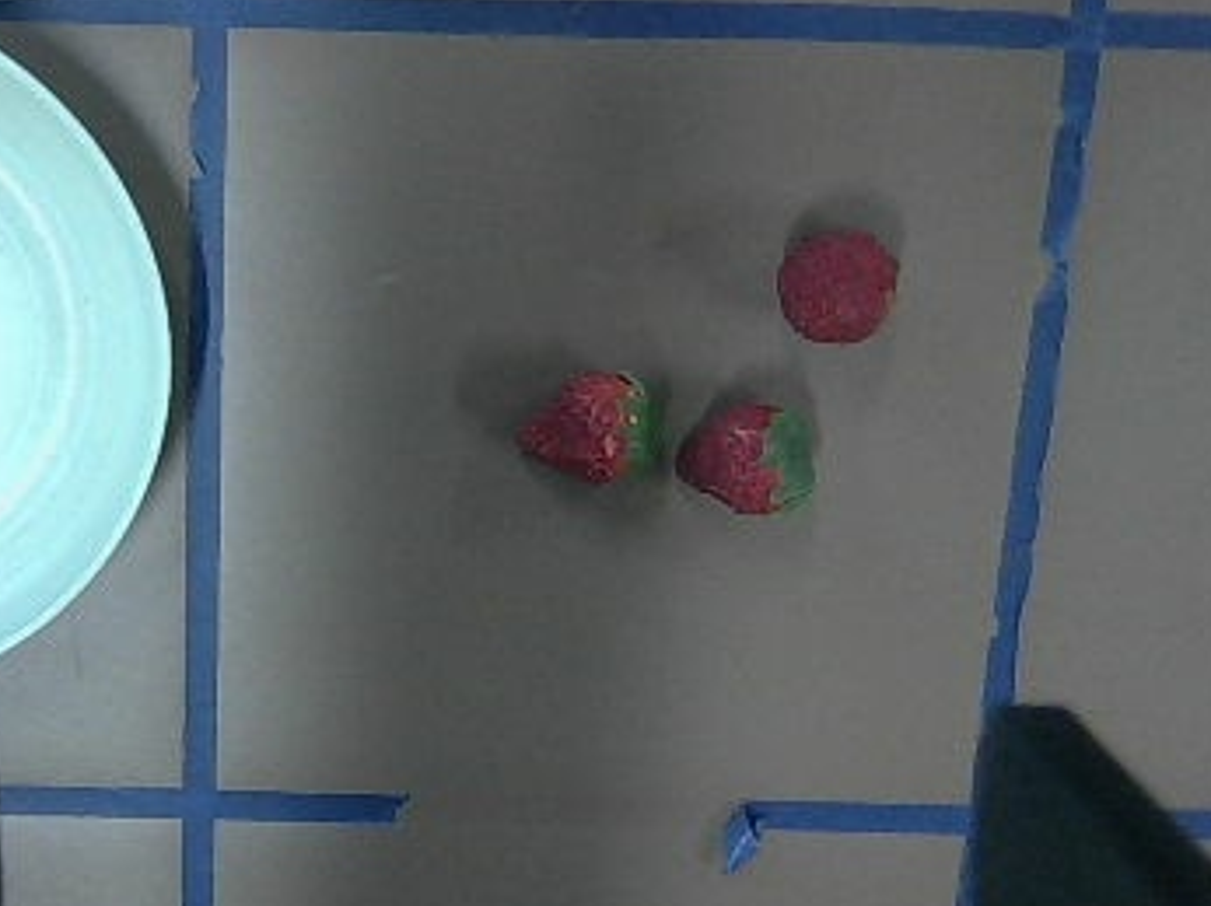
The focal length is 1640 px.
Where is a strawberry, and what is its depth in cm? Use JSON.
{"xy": [596, 425], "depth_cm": 43.7}
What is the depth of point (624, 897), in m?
0.502
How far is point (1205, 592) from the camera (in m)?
0.481
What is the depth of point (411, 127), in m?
0.445
